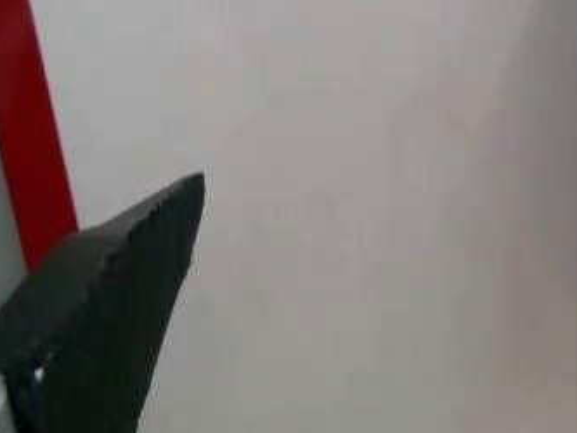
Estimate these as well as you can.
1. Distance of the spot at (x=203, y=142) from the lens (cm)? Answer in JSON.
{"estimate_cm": 50.0}
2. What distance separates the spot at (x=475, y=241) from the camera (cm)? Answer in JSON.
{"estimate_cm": 47.6}
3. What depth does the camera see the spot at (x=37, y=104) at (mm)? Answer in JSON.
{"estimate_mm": 676}
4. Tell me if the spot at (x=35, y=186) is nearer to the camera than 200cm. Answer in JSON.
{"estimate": true}
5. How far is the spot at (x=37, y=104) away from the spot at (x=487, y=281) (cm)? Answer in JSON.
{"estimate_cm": 51.3}
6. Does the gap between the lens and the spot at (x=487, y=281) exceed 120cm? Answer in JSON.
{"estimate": false}
